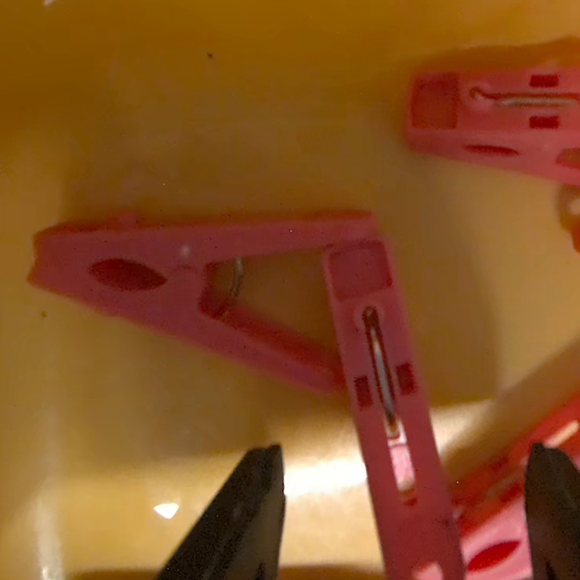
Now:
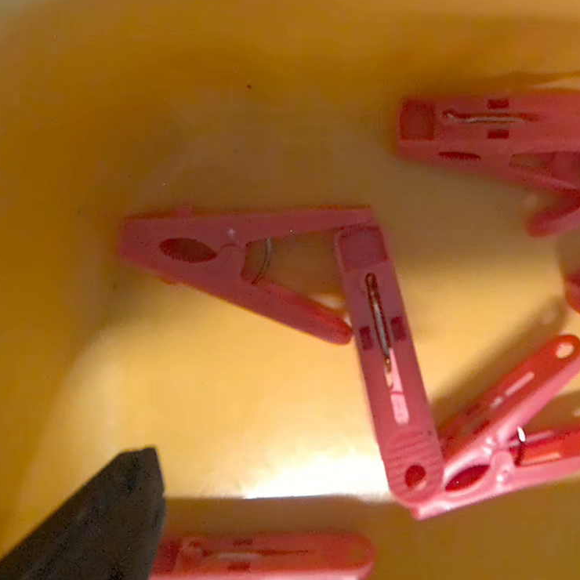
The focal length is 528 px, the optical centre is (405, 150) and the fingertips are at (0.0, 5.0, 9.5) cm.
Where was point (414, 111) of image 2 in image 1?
[431, 90]
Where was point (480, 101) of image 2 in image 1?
[521, 77]
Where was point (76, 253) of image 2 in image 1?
out of view
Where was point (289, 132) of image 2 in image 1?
[264, 120]
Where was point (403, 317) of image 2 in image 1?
[411, 362]
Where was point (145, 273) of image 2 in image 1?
[71, 307]
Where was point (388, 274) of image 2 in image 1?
[392, 306]
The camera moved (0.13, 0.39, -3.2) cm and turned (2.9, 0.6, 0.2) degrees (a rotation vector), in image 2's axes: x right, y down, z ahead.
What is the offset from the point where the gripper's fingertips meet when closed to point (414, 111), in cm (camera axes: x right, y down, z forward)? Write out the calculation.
Same point in image 1: (431, 90)
Lens distortion: small
With the camera's turn undone = (431, 90) rotated by (-2.9, -0.6, -0.2) degrees = (425, 117)
Disparity in x = 425 − 414 = 11 px
Pixels from centre = 425 − 405 = 20 px
Depth = (focal length × move right − pixels from centre × move ahead) / disparity = (528 × 0.13 − 20 × (-3.2)) / 11 = (68.64 − (-64)) / 11 = 132.64 / 11 = 12.1 cm
Right of the camera = (x − centre x) × depth / focal length = (414 − 405) × 12.1 / 528 = 0.2 cm
Down from the camera = (y − centre y) × depth / focal length = (111 − 150) × 12.1 / 528 = -0.9 cm
From the fingertips = (right, down, depth) − fingertips = (0.2, -0.9, 12.1) − (0.0, 5.0, 9.5) = (0.2, -5.9, 2.6) cm
If I closed now, would that point be between the fingertips? no
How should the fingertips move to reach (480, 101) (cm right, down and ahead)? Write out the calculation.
Same point in image 1: (521, 77)
Lens distortion: small
With the camera's turn undone = (521, 77) rotated by (-2.9, -0.6, -0.2) degrees = (514, 104)
Disparity in x = 514 − 480 = 34 px
Pixels from centre = 514 − 405 = 109 px
Depth = (focal length × move right − pixels from centre × move ahead) / disparity = (528 × 0.13 − 109 × (-3.2)) / 34 = (68.64 − (-348.8)) / 34 = 417.44 / 34 = 12.3 cm
Right of the camera = (x − centre x) × depth / focal length = (480 − 405) × 12.3 / 528 = 1.7 cm
Down from the camera = (y − centre y) × depth / focal length = (101 − 150) × 12.3 / 528 = -1.1 cm
From the fingertips = (right, down, depth) − fingertips = (1.7, -1.1, 12.3) − (0.0, 5.0, 9.5) = (1.7, -6.1, 2.8) cm
If I closed now, would that point be between the fingertips? no
